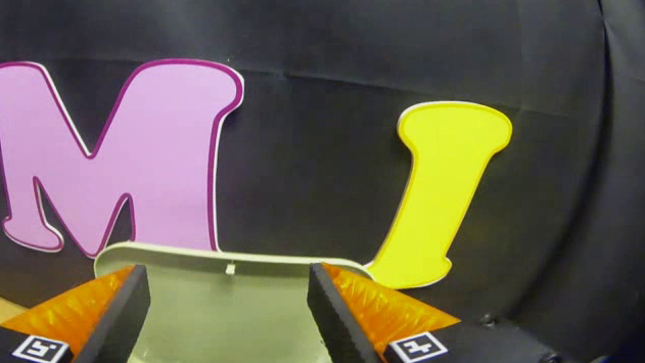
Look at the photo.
Hey, which is nearer the camera, pixel <235, 156> or pixel <422, 243>?

Pixel <235, 156>

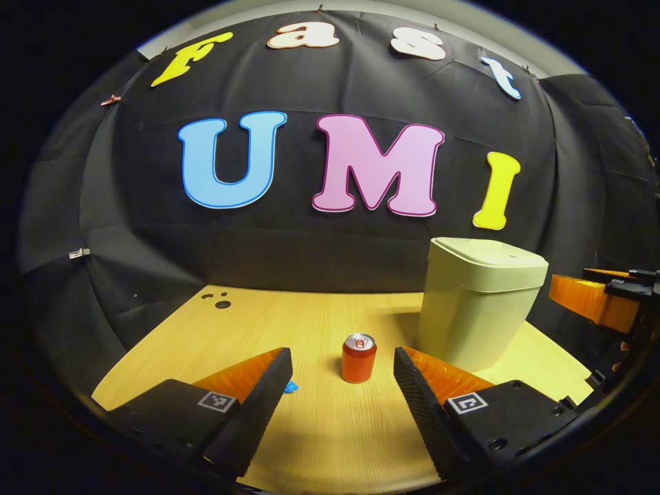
Hey, which is nearer the camera, pixel <482, 345> or pixel <216, 307>?

Pixel <482, 345>

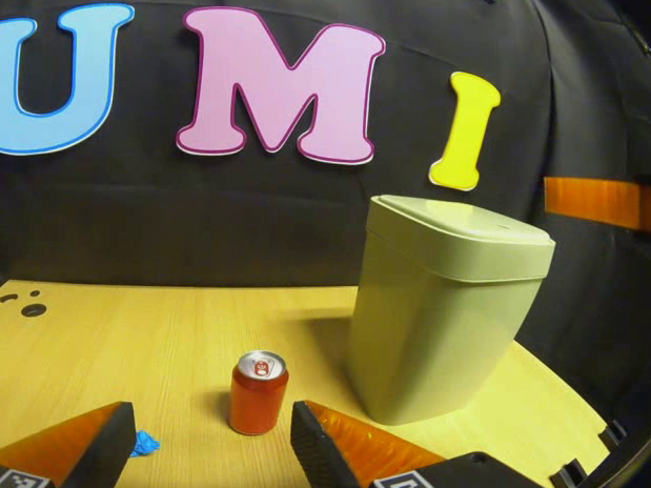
Hey, which is nearer the camera, pixel <106, 208> or pixel <412, 99>?

Pixel <106, 208>

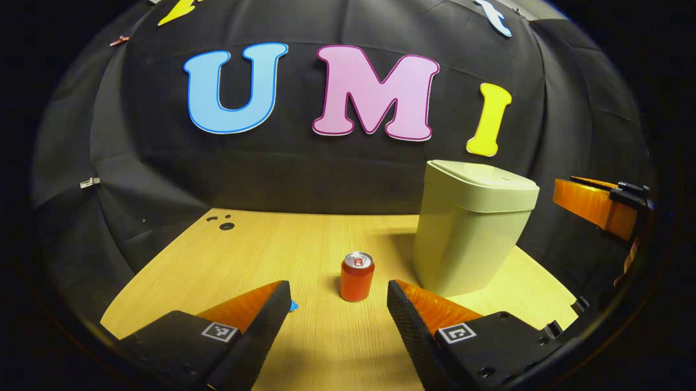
Hey, which is nearer the camera, pixel <300, 207> or pixel <231, 60>?

Pixel <231, 60>

